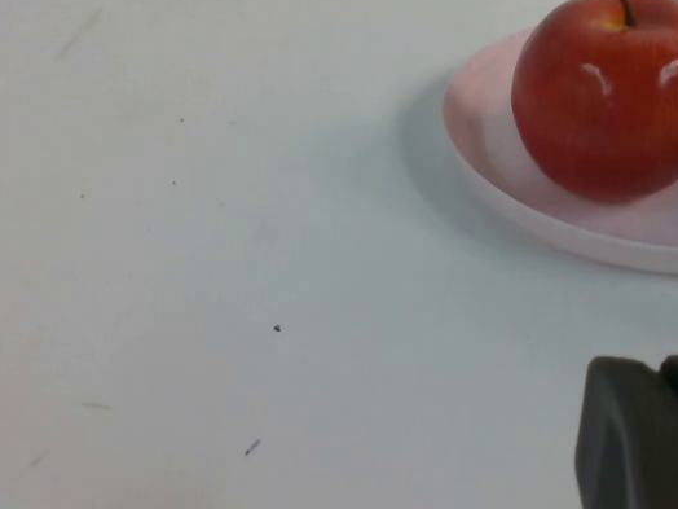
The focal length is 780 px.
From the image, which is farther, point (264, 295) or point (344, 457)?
point (264, 295)

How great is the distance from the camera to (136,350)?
0.28 meters

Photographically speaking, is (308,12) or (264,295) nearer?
(264,295)

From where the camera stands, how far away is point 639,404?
0.308ft

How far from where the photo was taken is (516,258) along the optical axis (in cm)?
30.9

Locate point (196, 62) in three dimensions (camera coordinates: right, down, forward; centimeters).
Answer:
(-7.9, -10.6, 43.6)

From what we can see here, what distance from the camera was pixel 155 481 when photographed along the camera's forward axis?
241 millimetres

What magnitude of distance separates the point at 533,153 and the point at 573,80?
0.125ft

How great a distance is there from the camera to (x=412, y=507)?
0.23 m

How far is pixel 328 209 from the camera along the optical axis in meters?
0.34

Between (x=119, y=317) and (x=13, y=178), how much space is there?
0.11 meters

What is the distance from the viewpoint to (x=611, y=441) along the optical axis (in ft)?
0.32

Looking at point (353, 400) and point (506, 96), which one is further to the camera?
point (506, 96)

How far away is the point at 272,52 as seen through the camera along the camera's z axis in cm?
44.1

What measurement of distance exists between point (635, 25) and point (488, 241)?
97 millimetres

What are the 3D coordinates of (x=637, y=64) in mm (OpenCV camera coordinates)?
(106, -68, 280)

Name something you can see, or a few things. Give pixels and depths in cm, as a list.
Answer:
- pink plate (610, 233): 31.4 cm

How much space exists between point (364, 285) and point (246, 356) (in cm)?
5.4
